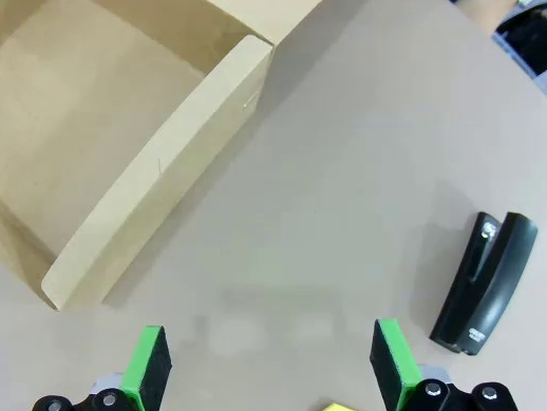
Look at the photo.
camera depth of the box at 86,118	259 millimetres
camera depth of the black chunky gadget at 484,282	254 millimetres
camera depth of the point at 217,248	259 millimetres
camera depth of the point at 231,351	247 millimetres
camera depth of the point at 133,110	267 millimetres
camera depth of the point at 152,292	245 millimetres
